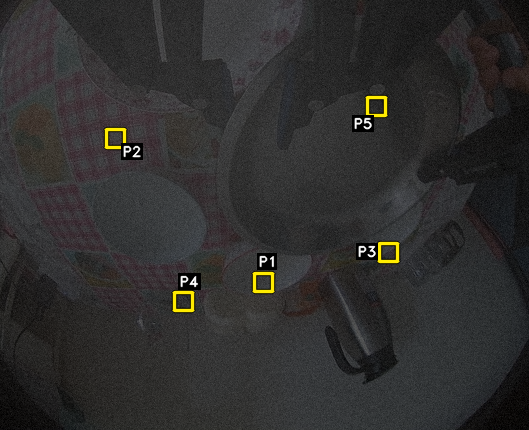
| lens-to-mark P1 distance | 10.8 inches |
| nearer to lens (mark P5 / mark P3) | mark P5 |
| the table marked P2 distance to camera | 6.1 inches |
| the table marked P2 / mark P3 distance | 23.0 inches |
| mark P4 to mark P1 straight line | 7.2 inches |
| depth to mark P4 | 13.2 inches |
